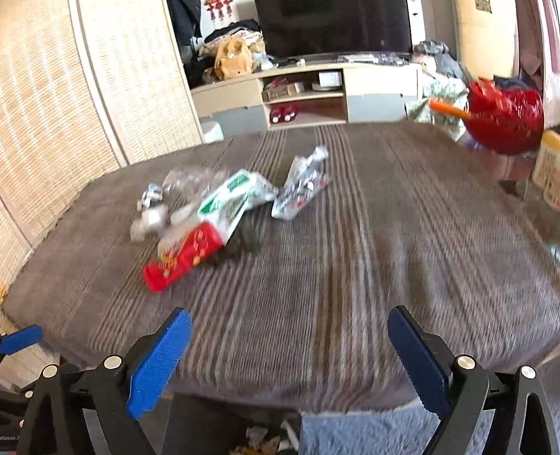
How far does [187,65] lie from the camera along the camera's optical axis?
59.82 inches

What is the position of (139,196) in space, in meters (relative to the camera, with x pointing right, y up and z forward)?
(-0.278, 0.065, 0.449)

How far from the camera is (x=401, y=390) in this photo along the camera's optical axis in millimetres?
152

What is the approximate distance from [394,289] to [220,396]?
0.600 feet

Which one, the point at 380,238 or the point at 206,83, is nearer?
the point at 380,238

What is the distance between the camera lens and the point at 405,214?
268mm

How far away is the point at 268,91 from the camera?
55.93 inches

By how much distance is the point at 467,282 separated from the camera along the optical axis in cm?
18.1

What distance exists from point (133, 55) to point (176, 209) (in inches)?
31.55

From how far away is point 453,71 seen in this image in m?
1.156

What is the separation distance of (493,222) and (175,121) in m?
1.134

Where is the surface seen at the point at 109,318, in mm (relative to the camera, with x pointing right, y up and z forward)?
(-192, -99, 226)

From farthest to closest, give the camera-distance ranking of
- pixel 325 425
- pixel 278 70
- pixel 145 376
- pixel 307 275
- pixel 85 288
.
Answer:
pixel 278 70, pixel 325 425, pixel 85 288, pixel 307 275, pixel 145 376

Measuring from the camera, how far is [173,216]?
28.9 cm

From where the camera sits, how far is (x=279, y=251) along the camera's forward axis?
261 mm

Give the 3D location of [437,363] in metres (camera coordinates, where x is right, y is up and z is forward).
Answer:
(0.050, -0.043, 0.061)

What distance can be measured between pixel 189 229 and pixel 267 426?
1.318 ft

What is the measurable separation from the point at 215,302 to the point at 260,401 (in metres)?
0.100

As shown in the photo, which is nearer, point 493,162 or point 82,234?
point 493,162

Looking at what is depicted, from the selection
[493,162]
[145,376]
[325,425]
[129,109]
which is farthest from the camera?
[129,109]

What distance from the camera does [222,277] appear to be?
0.248 metres

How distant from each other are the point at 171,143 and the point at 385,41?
1.567m

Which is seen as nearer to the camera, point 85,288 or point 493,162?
point 85,288
